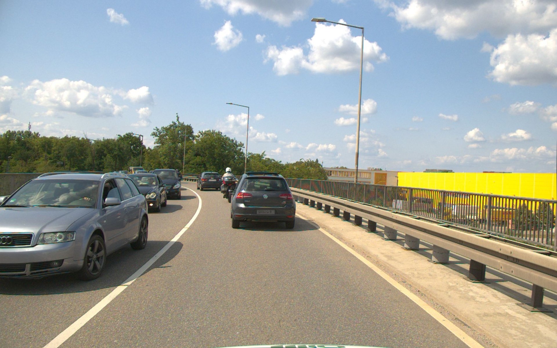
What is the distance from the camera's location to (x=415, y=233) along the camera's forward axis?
810 centimetres

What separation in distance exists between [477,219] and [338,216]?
471cm

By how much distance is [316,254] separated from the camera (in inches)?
355

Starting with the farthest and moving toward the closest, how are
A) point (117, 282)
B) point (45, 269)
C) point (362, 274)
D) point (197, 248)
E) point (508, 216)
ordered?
point (508, 216) → point (197, 248) → point (362, 274) → point (117, 282) → point (45, 269)

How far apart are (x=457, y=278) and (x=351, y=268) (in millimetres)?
1721

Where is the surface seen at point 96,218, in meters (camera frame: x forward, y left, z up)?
(6.75, 2.68, -0.65)

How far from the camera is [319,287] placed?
6.37 metres

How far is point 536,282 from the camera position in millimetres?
4625

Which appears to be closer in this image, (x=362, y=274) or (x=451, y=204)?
(x=362, y=274)

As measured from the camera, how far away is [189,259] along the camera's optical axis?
326 inches

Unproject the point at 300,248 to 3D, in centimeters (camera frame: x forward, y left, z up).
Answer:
(959, -35, -151)

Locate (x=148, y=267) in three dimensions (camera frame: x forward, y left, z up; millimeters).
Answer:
(7628, 2190, -1493)

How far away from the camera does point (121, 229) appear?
7.62m

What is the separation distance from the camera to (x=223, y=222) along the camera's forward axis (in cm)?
1447

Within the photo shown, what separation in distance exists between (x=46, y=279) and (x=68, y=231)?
3.19 ft

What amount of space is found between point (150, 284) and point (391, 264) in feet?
12.6

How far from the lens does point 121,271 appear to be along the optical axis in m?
7.30

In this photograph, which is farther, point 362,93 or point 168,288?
point 362,93

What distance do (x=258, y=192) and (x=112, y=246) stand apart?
16.1 ft

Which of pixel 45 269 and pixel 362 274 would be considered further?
pixel 362 274

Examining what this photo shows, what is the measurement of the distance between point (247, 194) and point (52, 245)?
612 centimetres

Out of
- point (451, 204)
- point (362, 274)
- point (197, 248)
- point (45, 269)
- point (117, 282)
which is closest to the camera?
point (45, 269)

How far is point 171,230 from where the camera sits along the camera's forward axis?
480 inches
